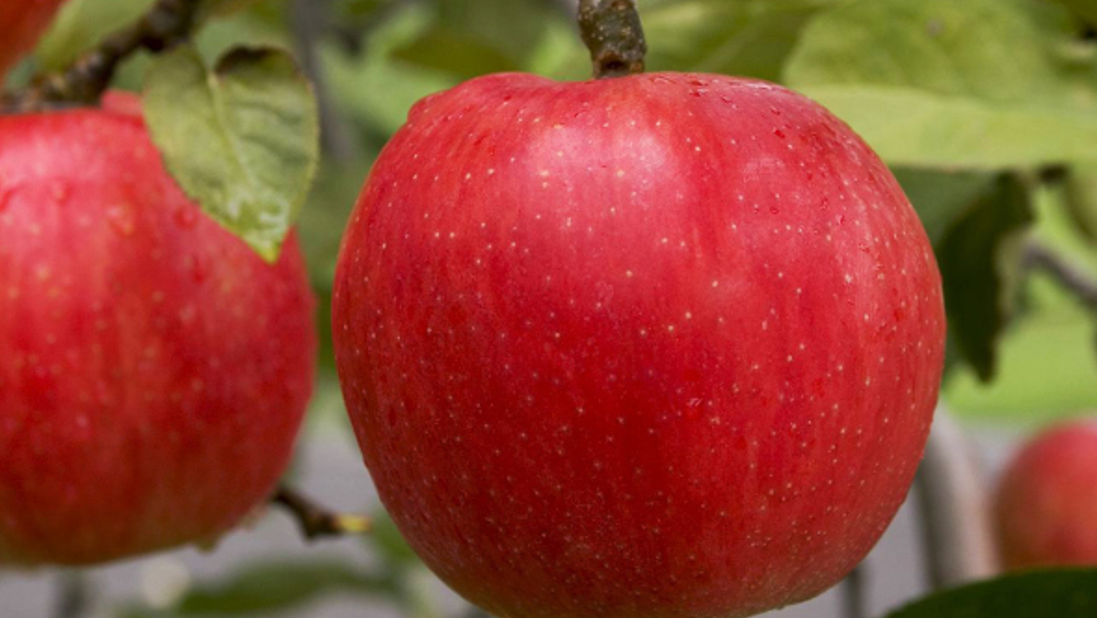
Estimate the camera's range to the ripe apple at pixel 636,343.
Measured from the camera, the ripe apple at pixel 636,343 is 29.3 centimetres away.

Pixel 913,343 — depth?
The estimated depth of pixel 913,343 from the camera is 30.6 centimetres.

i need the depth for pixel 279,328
Looking through the camera, pixel 279,328 is about 39.1 centimetres away.

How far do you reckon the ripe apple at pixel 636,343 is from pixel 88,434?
Between the ripe apple at pixel 636,343 and pixel 88,434, the distance is 11.7 centimetres.

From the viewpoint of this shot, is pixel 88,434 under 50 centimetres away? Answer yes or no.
Yes.

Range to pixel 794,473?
The camera sees pixel 794,473 at a depth of 29.9 centimetres.

